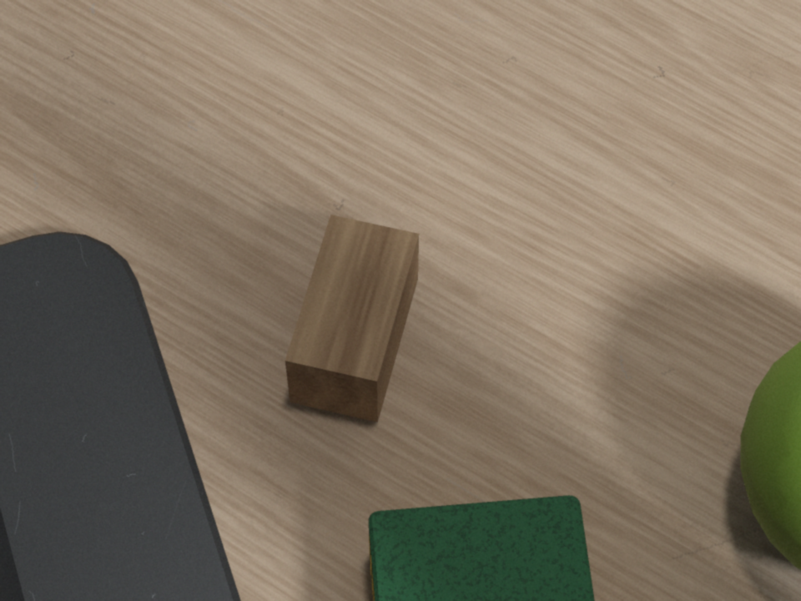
Operator: What's the camera depth reading for the block located at 353,318? Reply in plain English.
Robot: Close to 0.516 meters.
Operator: From the block located at 353,318, how far is the surface at 73,4? Reply in plain English.
Robot: Roughly 0.162 meters.
Operator: What is the depth separation between the surface at 211,600 and the surface at 783,55, the farther of the two? Reply in plain English.
Robot: It's 0.099 meters farther away.
Operator: does the surface at 455,163 sit further than 0.4 meters away from the lens
(yes/no)
Robot: Yes.
Operator: Under 0.26 meters from the camera, the surface at 32,285? (yes/no)
Robot: No.
